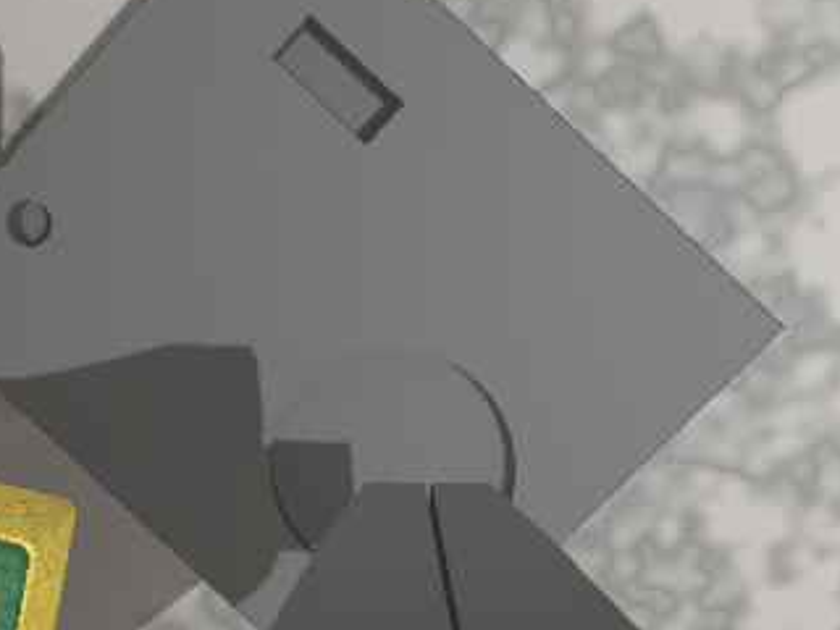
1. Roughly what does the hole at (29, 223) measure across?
10 millimetres.
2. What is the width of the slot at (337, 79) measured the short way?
11 millimetres.
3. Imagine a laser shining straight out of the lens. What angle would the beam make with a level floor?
81°.
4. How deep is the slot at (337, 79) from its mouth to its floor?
9 millimetres.
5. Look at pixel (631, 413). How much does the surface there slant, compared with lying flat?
0°.
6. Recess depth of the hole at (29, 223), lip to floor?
8 millimetres.
